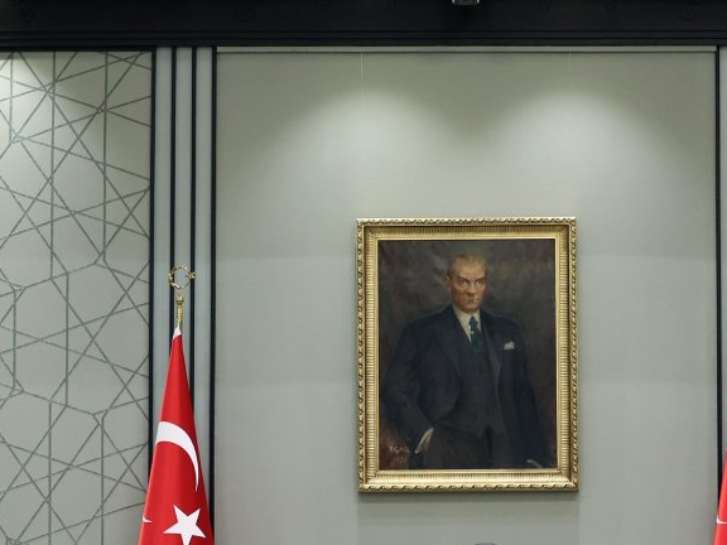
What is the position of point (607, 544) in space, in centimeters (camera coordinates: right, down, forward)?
(100, 111, 790)

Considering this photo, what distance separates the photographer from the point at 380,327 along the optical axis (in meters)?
8.08

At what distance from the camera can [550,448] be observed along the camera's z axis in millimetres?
7946

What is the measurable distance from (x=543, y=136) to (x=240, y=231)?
4.33 ft

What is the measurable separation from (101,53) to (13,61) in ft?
1.22

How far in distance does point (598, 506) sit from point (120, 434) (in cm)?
199

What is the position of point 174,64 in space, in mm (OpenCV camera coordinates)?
(-782, -860, 8272)

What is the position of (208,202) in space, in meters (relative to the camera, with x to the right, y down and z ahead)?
(-0.64, -0.29, 8.18)

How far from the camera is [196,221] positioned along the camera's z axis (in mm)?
8167

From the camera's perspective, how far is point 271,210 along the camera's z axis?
818 centimetres

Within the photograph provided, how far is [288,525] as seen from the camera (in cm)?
800

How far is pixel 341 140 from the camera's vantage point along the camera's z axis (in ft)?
27.0

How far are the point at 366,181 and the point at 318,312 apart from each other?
0.58m

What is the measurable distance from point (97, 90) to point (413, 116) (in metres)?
1.32

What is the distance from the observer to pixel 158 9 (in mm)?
8300

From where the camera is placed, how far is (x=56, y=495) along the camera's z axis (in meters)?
8.04

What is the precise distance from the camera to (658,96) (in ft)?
26.8

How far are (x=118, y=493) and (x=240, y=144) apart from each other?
1534 mm
